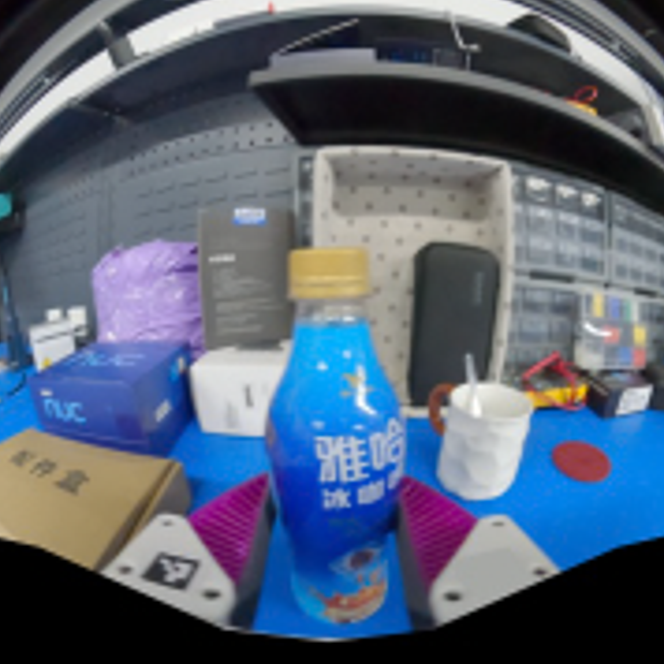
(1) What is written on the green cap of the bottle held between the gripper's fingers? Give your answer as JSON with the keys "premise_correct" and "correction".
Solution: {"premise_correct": false, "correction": "The bottle's cap is gold, not green, and no writing can be made out on it."}
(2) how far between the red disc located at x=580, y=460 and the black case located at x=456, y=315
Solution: ~9.8 inches
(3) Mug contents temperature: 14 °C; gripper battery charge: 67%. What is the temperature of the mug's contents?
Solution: 14 °C
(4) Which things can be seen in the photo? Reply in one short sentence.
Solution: There is a bottle, a mug, several boxes, a purple bag, a dotted bin, a black case and a red disc.
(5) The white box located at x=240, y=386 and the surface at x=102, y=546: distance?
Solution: ~10.2 inches
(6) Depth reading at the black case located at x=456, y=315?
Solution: ~15.3 inches
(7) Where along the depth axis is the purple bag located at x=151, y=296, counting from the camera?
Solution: ~17.2 inches
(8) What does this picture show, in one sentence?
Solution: A gripper is positioned around a bottled drink on a blue work surface, with boxes, a mug and storage containers behind it.
